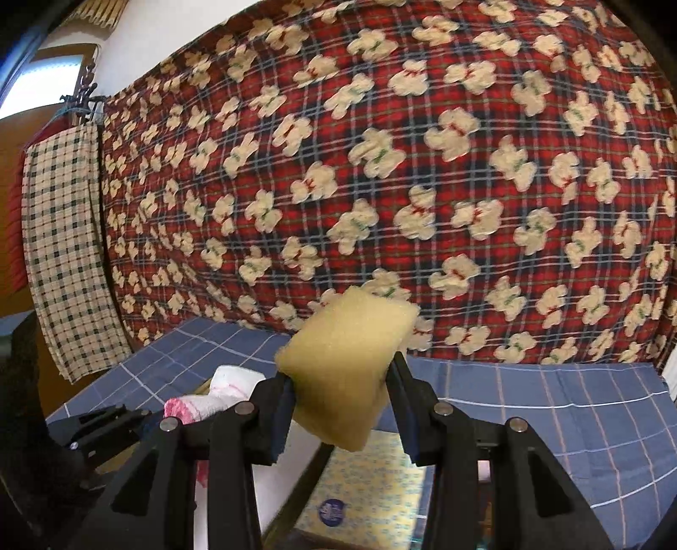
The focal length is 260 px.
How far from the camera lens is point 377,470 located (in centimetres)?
19.2

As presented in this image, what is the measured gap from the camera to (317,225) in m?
0.391

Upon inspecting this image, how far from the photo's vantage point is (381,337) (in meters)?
0.103

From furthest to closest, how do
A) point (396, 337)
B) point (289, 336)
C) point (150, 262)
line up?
point (150, 262)
point (289, 336)
point (396, 337)

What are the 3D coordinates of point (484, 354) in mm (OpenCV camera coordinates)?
(255, 113, 406)

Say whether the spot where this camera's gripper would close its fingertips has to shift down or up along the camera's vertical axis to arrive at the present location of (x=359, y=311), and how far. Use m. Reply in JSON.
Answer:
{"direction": "up", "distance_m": 0.028}

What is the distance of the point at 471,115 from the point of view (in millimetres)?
254

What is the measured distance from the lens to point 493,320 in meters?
0.376

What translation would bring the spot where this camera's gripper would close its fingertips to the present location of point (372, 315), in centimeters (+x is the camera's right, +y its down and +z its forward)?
(1.2, -2.6, -1.7)

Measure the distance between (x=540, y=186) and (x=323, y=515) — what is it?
46.0 centimetres

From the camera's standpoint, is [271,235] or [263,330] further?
[263,330]

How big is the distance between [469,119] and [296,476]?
452 millimetres

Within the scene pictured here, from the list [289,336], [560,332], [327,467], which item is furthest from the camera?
[289,336]

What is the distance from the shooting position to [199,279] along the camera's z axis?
55.8 centimetres

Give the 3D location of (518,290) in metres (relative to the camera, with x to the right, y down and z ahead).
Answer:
(0.279, -0.002, 0.342)

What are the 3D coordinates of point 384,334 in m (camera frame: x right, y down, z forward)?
(0.018, 0.018, 0.104)

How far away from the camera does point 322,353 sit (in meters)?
0.097

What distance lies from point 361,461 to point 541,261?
1.213ft

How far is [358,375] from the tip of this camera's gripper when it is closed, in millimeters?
37

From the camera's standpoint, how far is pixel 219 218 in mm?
449

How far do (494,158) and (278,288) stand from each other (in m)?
0.418

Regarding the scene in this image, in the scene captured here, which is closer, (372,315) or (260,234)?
(372,315)

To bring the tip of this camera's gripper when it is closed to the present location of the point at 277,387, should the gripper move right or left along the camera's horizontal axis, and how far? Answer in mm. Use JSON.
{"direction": "left", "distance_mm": 25}

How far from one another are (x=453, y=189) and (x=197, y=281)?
58.4 cm

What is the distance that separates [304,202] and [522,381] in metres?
0.460

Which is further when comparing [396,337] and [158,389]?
[158,389]

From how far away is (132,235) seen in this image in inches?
25.03
